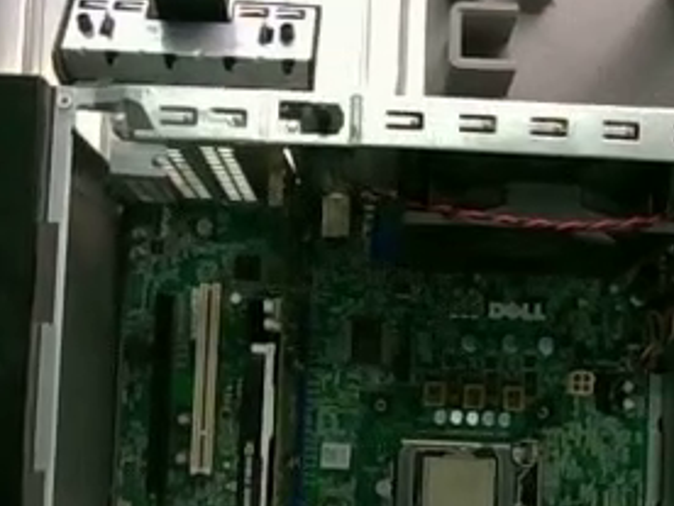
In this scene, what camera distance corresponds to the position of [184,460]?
426mm

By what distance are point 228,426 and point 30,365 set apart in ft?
0.504

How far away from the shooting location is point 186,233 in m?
0.455

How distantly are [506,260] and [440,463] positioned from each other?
0.110m

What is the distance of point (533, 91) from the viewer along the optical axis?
470 mm

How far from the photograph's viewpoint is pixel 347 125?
0.984 ft

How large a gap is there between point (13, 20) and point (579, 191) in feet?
1.021

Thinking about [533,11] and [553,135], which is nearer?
[553,135]

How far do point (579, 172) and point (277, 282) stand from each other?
183mm

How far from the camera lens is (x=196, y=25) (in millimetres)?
352

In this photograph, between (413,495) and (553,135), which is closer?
(553,135)

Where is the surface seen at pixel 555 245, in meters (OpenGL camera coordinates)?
(0.077, 0.002, -0.341)

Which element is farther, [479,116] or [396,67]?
[396,67]

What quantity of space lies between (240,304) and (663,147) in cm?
21.5

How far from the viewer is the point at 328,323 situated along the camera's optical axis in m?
0.445

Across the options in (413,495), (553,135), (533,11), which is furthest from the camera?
(533,11)

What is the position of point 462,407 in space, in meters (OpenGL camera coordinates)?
(0.058, -0.070, -0.435)

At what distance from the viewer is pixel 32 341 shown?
0.295 meters

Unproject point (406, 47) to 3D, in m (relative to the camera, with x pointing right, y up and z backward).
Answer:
(0.034, 0.098, -0.485)

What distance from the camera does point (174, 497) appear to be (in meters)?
0.432

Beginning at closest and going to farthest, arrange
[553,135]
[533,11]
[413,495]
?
[553,135] < [413,495] < [533,11]

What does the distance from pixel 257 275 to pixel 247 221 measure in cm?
2.5

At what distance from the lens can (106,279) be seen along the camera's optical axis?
0.413 m
